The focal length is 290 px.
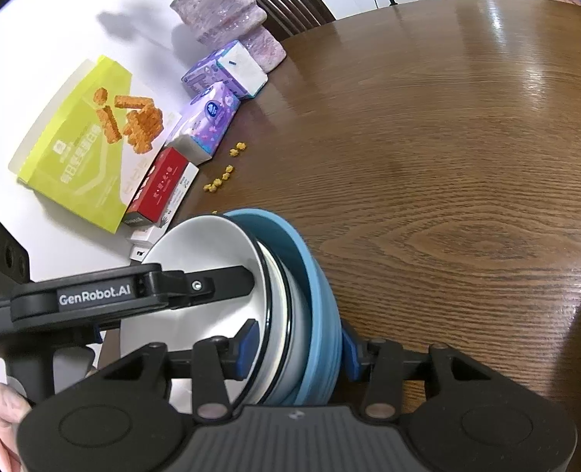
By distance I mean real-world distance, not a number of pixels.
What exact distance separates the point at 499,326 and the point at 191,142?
1.379 ft

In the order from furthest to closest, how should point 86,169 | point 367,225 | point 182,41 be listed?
point 182,41
point 86,169
point 367,225

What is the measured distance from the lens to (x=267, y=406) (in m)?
0.057

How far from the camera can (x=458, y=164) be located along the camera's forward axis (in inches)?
7.74

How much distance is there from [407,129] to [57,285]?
28.9 cm

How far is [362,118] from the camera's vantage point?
285 millimetres

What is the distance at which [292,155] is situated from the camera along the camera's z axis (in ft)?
1.028

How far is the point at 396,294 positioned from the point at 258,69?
1.531ft

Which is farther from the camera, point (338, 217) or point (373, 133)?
point (373, 133)

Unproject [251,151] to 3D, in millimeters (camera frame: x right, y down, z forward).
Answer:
(-52, -113, 368)

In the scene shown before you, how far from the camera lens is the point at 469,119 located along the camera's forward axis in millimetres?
210

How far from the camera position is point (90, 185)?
319 mm

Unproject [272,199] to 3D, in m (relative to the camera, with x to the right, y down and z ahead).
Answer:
(-0.018, -0.038, 0.293)

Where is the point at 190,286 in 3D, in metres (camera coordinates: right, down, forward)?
(-0.050, 0.025, 0.137)

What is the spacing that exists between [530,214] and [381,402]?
0.179 m

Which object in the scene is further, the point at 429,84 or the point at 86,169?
the point at 86,169

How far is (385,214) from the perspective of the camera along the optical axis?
21.2cm

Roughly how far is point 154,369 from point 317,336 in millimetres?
60

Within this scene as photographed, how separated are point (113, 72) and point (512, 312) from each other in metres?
0.525

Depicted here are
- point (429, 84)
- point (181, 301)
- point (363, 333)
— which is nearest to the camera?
point (181, 301)

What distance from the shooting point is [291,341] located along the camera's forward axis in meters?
0.118

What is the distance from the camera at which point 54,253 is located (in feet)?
1.045

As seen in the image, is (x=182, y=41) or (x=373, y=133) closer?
(x=373, y=133)
